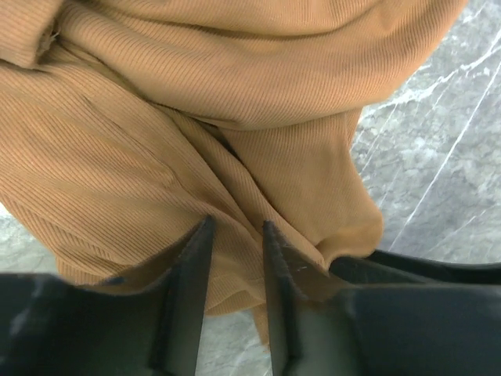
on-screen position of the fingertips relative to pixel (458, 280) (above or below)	above
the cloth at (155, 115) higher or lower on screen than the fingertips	higher
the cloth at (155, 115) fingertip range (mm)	63
